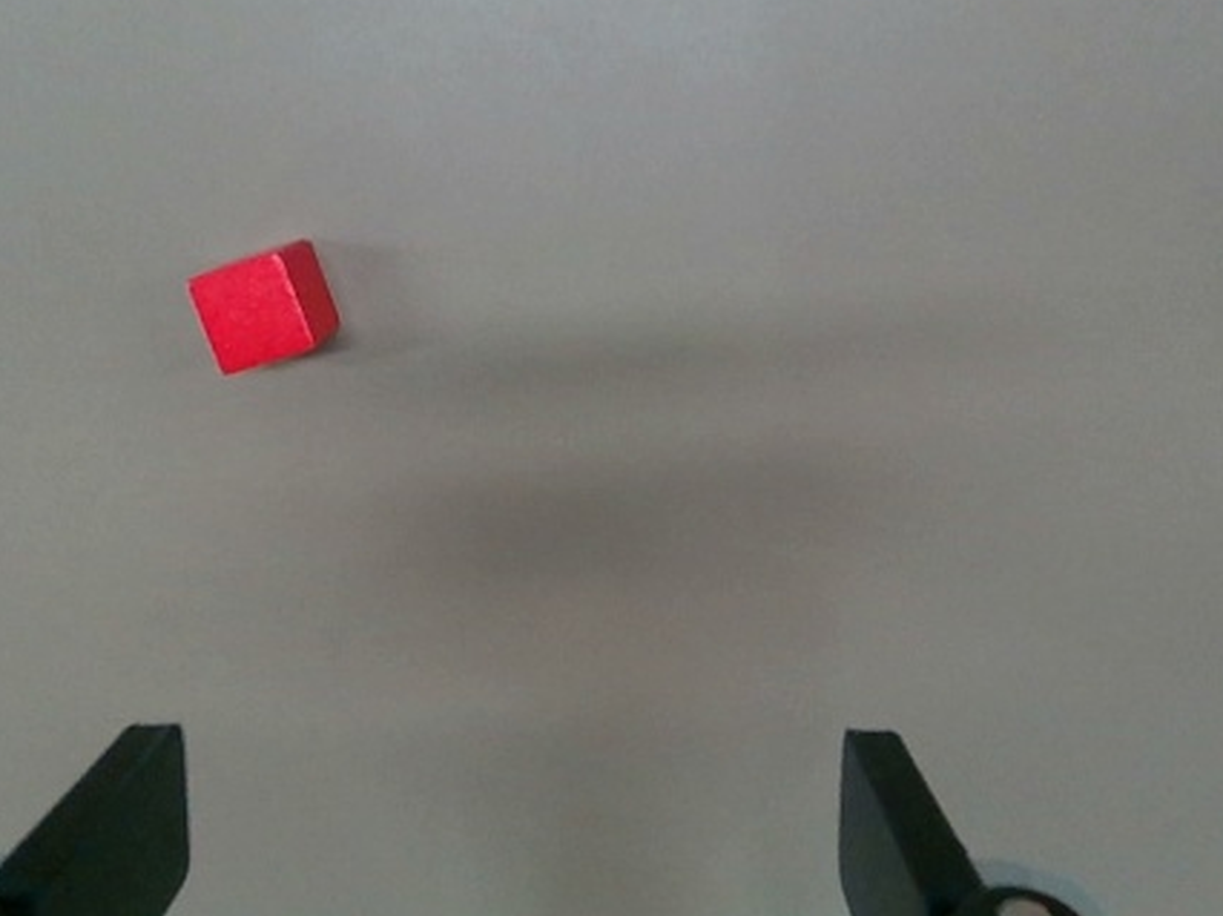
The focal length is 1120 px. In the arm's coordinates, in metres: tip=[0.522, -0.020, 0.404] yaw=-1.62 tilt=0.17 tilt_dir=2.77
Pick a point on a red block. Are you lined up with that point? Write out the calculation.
Red block: pixel (265, 305)
Going straight down, the gripper lands at: (611, 259)
Error right in the picture ≈ -0.163 m
Error up in the picture ≈ -0.012 m
Picture right, in the arm's axes = (cos(yaw), sin(yaw)) = (cos(-1.62), sin(-1.62)) = (-0.049, -0.999)
Picture up, in the arm's axes = (-sin(yaw), cos(yaw)) = (0.999, -0.049)
Move = error right × picture right + error up × picture up = -0.163 × (-0.049, -0.999) + (-0.012) × (0.999, -0.049) = (-0.004, 0.163) m
Goal = tip + move = (0.522, -0.020) + (-0.004, 0.163) = (0.518, 0.143) m
Length of the move = √((-0.004)² + 0.163²) = 0.163 m
Lined up (within 0.02 m)? 0.163 ≥ 0.02, so no
